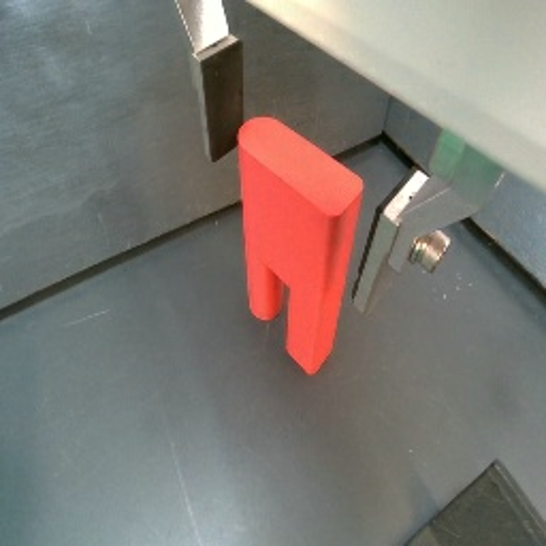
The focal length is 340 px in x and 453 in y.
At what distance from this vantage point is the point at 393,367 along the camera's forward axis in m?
0.21

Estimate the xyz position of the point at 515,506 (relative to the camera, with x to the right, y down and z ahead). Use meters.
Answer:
(0.104, 0.073, 0.140)

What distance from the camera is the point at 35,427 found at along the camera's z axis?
0.635 ft

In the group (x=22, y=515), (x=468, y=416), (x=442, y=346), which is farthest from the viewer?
(x=442, y=346)

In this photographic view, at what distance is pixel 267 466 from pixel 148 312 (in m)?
0.11

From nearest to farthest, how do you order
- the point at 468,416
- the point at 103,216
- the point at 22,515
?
the point at 22,515 < the point at 468,416 < the point at 103,216

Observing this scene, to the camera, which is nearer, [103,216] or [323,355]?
[323,355]

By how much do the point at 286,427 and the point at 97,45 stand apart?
0.23 meters

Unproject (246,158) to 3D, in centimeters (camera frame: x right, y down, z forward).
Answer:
(-1.0, -4.1, 15.6)

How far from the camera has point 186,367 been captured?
8.33 inches

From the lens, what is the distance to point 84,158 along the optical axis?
0.23m

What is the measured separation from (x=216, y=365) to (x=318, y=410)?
0.219 feet

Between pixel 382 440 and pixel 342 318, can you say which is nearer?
pixel 382 440

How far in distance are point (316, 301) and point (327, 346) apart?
47mm

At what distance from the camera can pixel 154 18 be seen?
0.24 m

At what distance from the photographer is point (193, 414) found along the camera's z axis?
197 mm

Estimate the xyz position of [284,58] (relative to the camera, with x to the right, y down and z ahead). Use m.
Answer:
(0.015, -0.137, 0.279)

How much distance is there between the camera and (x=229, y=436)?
0.19 m

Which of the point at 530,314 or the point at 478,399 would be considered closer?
the point at 478,399

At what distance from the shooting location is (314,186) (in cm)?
13.9

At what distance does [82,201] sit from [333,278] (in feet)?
0.61

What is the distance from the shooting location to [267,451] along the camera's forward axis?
0.19 m

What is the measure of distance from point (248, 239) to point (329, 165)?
61 millimetres
